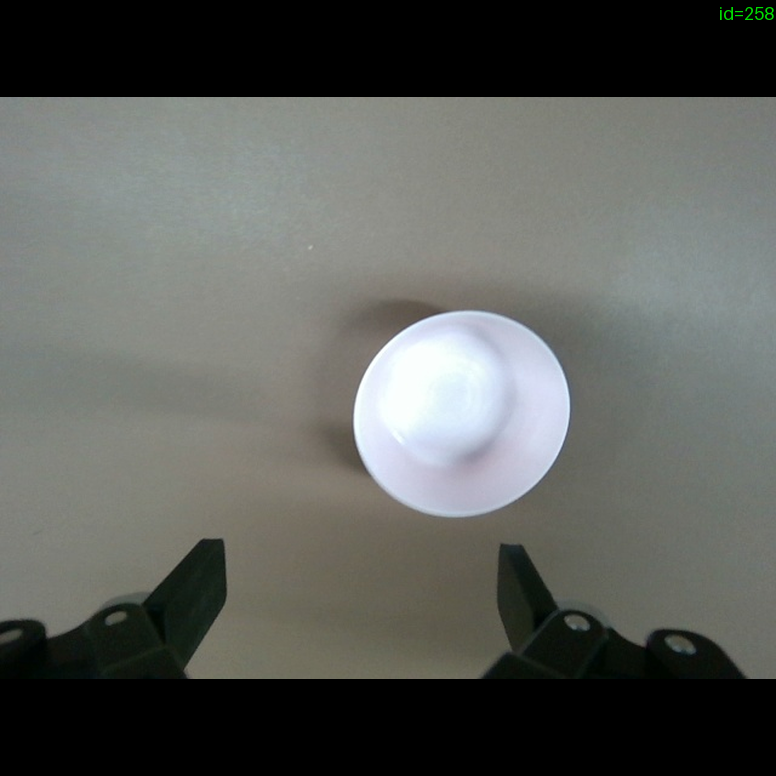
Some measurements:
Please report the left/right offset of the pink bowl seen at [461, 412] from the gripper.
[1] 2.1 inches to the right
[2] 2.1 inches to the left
[1] 2.1 inches to the right
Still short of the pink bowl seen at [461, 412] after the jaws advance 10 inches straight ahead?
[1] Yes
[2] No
[2] No
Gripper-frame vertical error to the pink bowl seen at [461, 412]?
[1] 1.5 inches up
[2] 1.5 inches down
[1] 1.5 inches up
